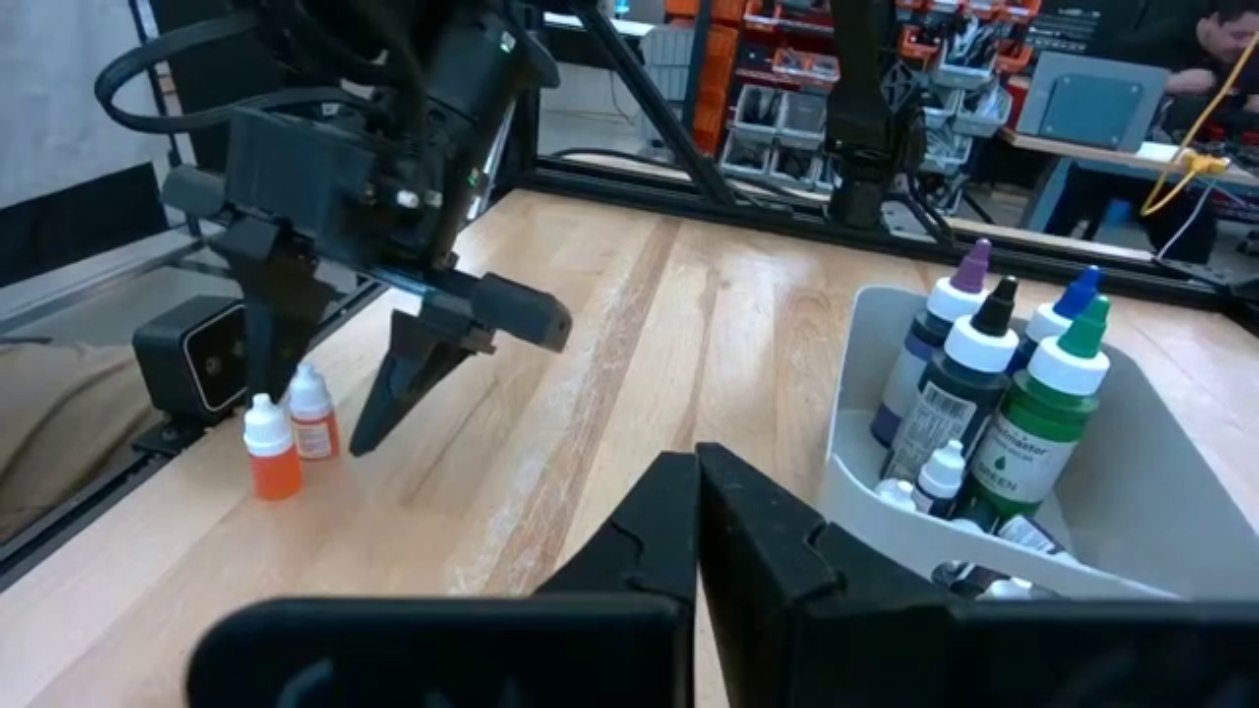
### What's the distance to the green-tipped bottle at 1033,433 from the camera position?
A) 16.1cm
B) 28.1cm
B

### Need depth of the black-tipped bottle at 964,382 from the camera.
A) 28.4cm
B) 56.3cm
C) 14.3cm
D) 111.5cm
A

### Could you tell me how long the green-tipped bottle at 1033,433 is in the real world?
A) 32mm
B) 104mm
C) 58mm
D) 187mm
B

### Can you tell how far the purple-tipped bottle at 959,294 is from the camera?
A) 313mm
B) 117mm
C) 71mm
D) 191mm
A

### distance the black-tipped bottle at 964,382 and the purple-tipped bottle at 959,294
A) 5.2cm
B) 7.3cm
A

